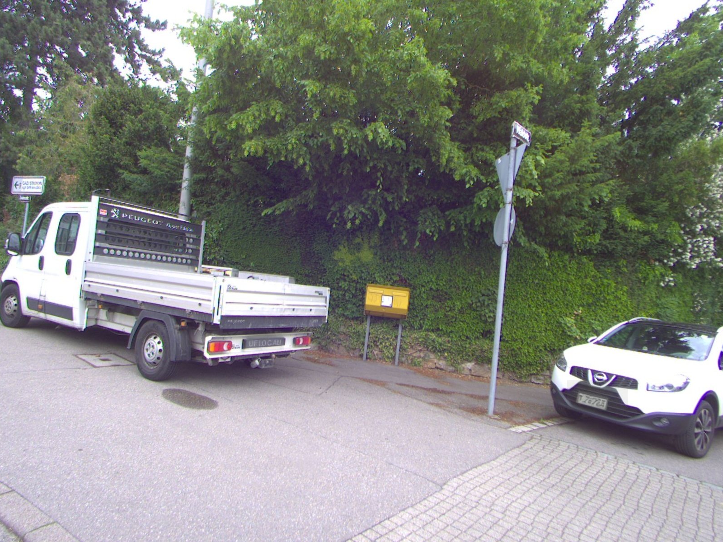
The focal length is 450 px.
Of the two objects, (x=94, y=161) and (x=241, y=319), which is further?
(x=94, y=161)

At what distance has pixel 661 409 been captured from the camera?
534cm

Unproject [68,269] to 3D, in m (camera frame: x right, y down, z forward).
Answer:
(-4.33, -0.01, 6.41)

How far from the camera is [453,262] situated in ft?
29.5

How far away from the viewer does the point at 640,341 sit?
7746 millimetres

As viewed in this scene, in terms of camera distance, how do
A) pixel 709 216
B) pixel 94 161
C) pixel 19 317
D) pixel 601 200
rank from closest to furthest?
pixel 19 317, pixel 601 200, pixel 709 216, pixel 94 161

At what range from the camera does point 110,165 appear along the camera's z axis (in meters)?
10.6

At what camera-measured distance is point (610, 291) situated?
9.34 m

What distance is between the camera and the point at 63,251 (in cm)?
663

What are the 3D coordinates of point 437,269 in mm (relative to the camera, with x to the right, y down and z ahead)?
(1510, -31, 8981)

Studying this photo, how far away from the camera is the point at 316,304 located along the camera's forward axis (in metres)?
6.21

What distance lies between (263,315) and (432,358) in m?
4.81

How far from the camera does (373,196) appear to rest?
7.85m

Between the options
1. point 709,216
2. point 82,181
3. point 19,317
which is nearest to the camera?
point 19,317

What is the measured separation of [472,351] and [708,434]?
157 inches

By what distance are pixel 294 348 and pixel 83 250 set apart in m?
3.34

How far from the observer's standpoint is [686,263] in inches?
402

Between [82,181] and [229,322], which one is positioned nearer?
[229,322]

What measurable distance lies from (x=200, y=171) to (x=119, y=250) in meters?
4.08

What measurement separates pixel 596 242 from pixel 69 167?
14.2 metres

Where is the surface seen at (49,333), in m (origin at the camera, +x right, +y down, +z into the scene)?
(-5.36, 1.03, 7.41)

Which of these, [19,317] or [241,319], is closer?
[241,319]

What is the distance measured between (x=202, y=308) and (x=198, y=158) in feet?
19.9
